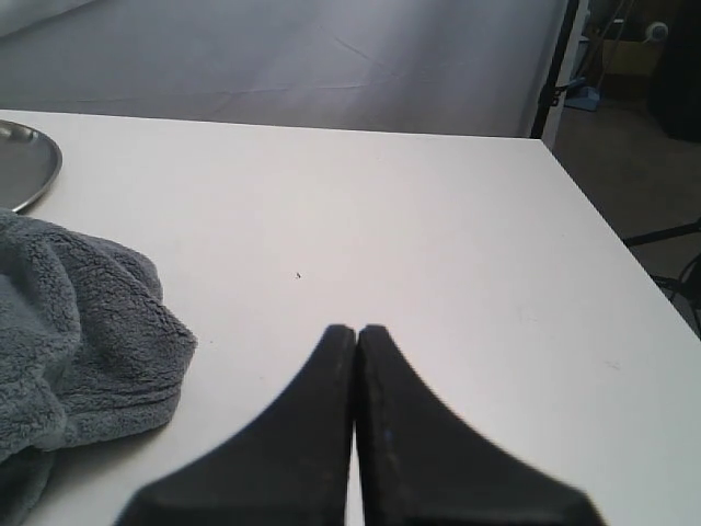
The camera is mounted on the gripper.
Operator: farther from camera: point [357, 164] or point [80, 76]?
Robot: point [80, 76]
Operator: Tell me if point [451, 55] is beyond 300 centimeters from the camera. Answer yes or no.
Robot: no
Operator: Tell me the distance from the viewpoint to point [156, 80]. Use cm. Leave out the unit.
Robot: 107.9
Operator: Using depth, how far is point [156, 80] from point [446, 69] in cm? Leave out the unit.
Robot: 58.0
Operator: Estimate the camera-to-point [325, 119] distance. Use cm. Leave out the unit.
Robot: 112.8
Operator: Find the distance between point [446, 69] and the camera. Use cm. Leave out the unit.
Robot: 109.2
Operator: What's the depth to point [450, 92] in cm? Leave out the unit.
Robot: 111.4
